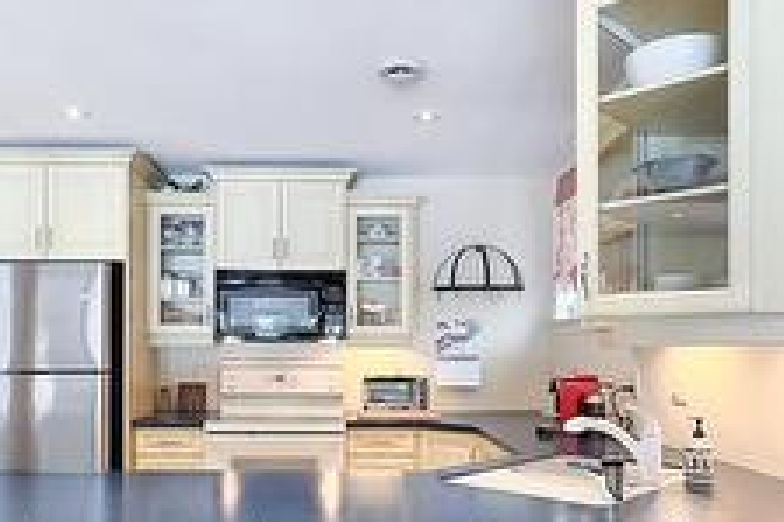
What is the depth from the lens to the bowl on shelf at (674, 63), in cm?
193.9
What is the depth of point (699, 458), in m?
2.195
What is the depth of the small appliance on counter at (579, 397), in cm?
368.9
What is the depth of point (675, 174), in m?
1.975
